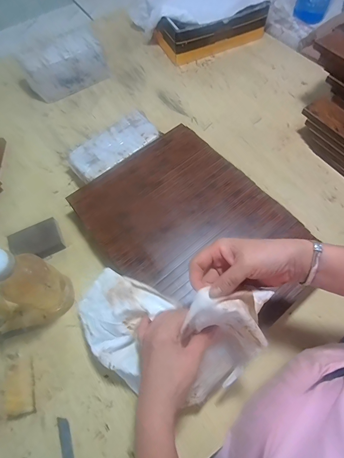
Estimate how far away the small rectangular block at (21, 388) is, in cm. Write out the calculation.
Opposite edges: (19, 359), (21, 416)
Real size ≈ 9.3 cm
Size in the image = √((21 − 19)² + (416 − 359)²) = 57 px
Focal length ≈ 270 px
Depth = focal length × real size ÷ size in the image = 270 × 9.3 ÷ 57 = 44.1 cm
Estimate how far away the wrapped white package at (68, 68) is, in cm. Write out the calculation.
Opposite edges: (25, 79), (101, 46)
Real size ≈ 22.3 cm
Size in the image = √((101 − 25)² + (79 − 46)²) = 83 px
Depth = focal length × real size ÷ size in the image = 270 × 22.3 ÷ 83 = 72.5 cm
